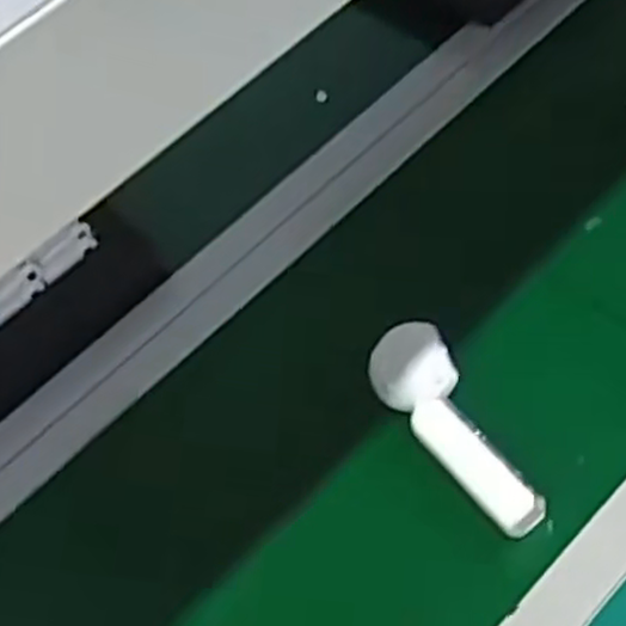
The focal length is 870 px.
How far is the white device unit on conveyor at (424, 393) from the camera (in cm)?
61.0
